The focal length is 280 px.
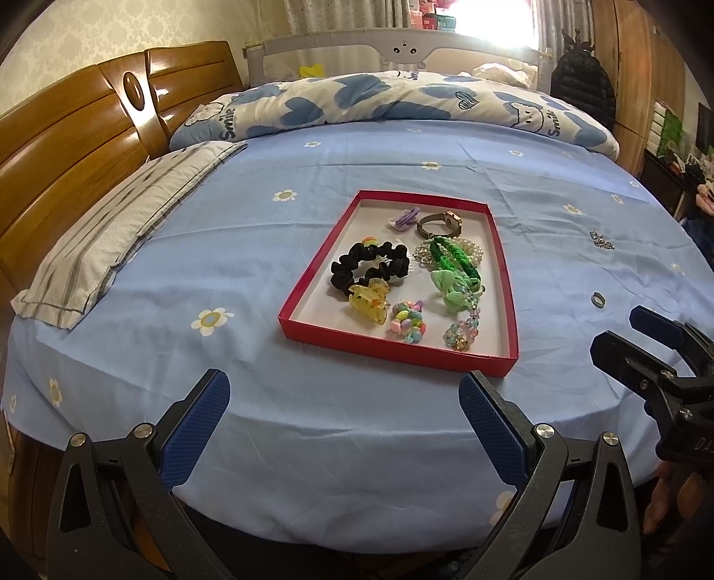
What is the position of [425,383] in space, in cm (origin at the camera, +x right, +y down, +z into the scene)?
(6.6, 7.3, 21.0)

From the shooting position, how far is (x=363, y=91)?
780 millimetres

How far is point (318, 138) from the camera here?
724 millimetres

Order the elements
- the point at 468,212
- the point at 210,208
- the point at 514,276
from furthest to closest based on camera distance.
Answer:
the point at 210,208 → the point at 468,212 → the point at 514,276

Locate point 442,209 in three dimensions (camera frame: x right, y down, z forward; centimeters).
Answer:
(15.6, -13.4, 40.3)

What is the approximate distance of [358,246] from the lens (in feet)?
0.988

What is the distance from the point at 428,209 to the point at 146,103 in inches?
45.29

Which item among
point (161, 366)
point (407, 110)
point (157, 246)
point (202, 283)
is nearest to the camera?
point (161, 366)

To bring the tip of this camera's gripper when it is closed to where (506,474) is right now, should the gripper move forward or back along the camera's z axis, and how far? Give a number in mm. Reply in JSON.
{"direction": "back", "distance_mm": 69}

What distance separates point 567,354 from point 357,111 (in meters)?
0.935

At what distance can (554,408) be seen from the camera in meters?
0.168

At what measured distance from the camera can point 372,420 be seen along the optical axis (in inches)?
7.51

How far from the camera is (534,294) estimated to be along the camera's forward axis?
268 millimetres

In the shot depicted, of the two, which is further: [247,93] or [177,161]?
[247,93]

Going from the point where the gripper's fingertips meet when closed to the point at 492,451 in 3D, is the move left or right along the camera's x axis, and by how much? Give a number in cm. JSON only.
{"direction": "right", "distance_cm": 5.1}

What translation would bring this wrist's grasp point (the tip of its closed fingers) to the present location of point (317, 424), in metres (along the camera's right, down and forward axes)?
(-0.020, 0.064, 0.060)

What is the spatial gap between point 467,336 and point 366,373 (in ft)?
0.327

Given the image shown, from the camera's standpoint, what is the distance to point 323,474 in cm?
16.8

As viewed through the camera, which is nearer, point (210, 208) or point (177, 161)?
point (210, 208)

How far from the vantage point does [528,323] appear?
0.791 feet

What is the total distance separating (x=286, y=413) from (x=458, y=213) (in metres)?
0.372

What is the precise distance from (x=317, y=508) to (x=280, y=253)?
303 mm

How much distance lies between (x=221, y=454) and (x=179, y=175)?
65.6 centimetres

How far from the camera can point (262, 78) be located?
1310mm

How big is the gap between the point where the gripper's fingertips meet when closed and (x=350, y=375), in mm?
98

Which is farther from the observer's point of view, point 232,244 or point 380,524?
point 232,244

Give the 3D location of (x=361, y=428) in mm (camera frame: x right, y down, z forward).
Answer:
(12, 100, 185)
